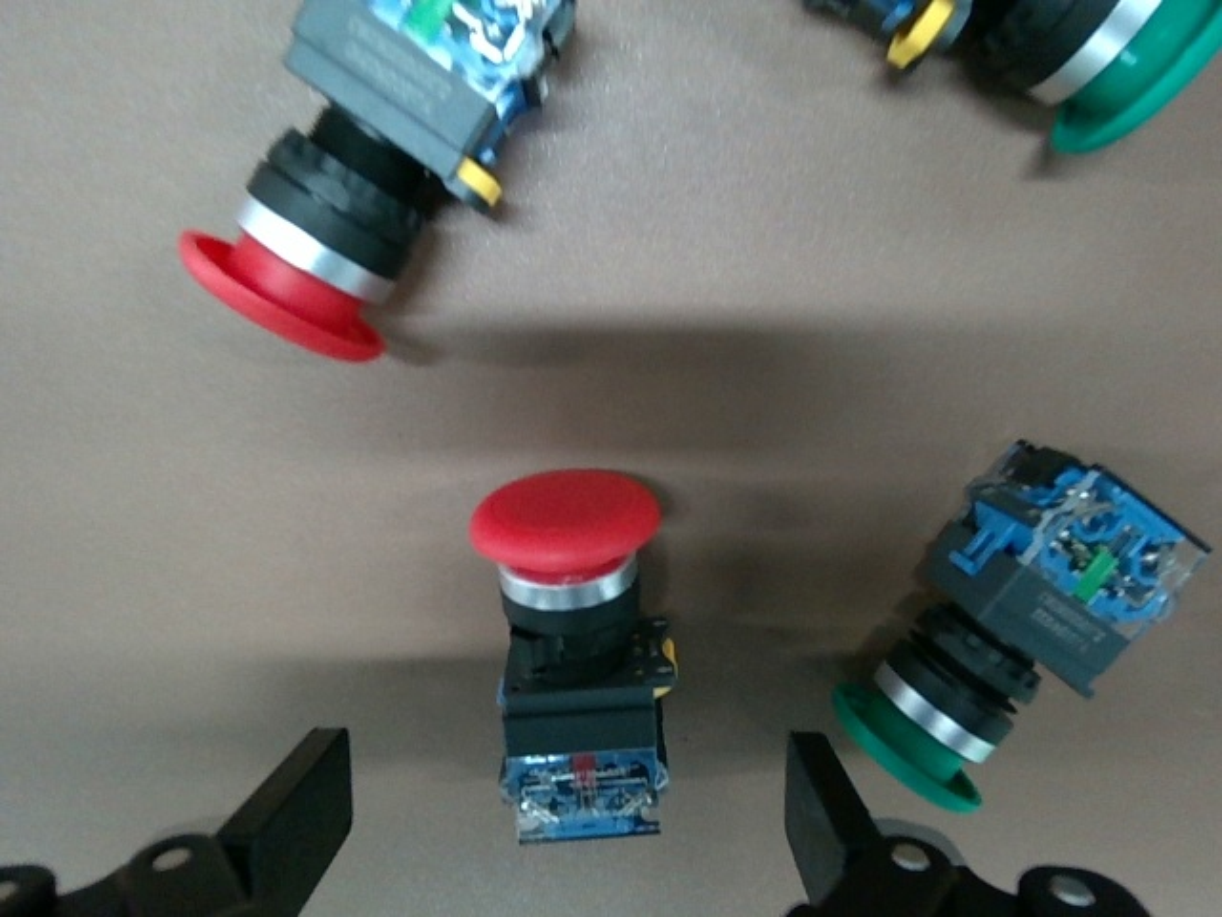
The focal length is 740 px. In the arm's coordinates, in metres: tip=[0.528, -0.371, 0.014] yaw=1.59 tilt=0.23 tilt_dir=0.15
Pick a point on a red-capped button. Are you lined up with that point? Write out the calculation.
Red-capped button: at (568, 631)
Where the gripper would land: (570, 746)
Offset right in the picture: about 0.001 m
Offset up in the picture: about 0.032 m
Picture right, in the arm's axes = (cos(yaw), sin(yaw)) = (cos(1.59), sin(1.59)) = (-0.019, 1.000)
Picture up, in the arm's axes = (-sin(yaw), cos(yaw)) = (-1.000, -0.019)
Move = offset right * picture right + offset up * picture up = 0.001 * (-0.019, 1.000) + 0.032 * (-1.000, -0.019) = (-0.032, 0.000) m
Target = tip + move = (0.528, -0.371) + (-0.032, 0.000) = (0.496, -0.371) m
Distance to move = sqrt((-0.032)^2 + 0.000^2) = 0.032 m
Lined up (within 0.02 m)? 0.032 >= 0.02, so no
